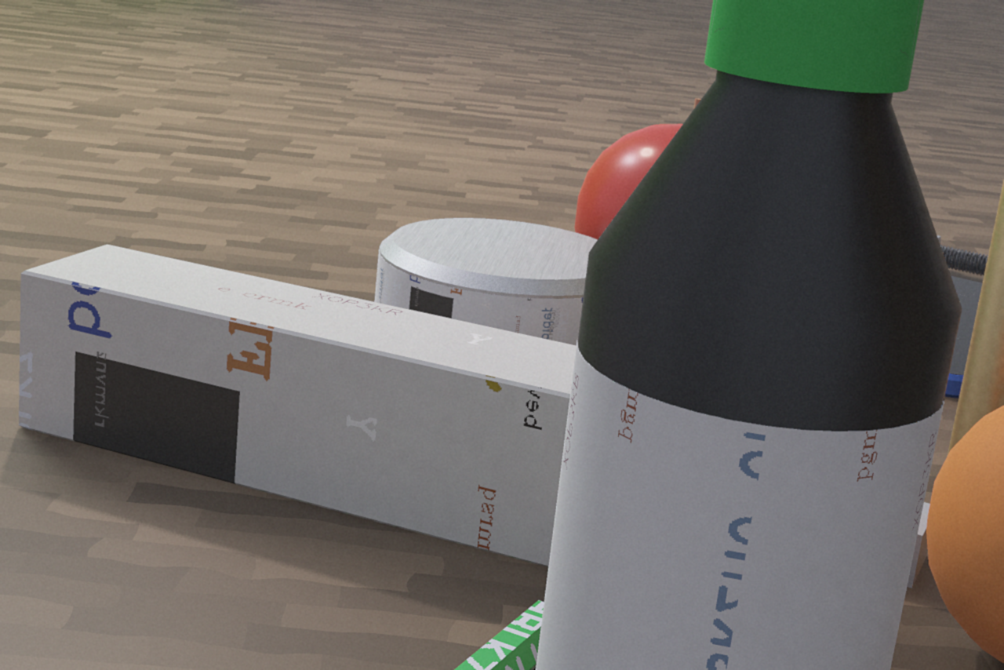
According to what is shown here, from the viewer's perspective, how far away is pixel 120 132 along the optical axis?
0.803m

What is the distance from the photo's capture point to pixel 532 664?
30.8 cm

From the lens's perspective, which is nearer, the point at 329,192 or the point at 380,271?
the point at 380,271

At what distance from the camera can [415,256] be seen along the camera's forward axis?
48.8 centimetres

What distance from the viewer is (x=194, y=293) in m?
0.395

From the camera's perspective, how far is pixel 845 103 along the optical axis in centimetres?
21.8

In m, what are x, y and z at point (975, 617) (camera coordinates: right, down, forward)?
(0.099, 0.059, 0.323)

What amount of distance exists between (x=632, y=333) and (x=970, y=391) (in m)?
0.255

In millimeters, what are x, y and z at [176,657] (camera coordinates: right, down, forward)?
(-65, 64, 307)

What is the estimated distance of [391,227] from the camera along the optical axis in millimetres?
669

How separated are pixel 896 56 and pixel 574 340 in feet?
0.889

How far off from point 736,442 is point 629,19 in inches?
60.51

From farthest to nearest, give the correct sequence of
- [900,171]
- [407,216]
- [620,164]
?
[407,216] > [620,164] > [900,171]

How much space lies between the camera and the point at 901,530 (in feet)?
0.757

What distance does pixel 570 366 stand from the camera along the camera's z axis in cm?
37.0

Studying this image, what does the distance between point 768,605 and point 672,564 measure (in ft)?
0.049

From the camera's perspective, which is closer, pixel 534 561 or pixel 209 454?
pixel 534 561
